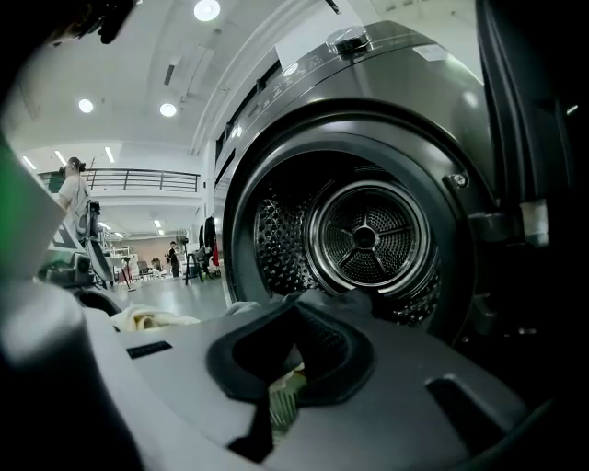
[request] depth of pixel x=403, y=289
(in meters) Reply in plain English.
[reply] Pixel x=403, y=289 is at a depth of 0.427 meters.
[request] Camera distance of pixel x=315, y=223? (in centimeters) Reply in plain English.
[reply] The z-distance from the camera to pixel x=315, y=223 is 69.2 centimeters.
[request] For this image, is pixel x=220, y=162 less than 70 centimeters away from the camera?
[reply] Yes.
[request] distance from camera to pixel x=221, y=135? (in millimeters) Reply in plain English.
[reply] In camera coordinates, pixel x=221, y=135 has a depth of 3806 millimeters.
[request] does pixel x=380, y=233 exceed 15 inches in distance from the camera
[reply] Yes.
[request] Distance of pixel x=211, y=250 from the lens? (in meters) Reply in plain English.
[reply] Pixel x=211, y=250 sits 2.841 meters from the camera.
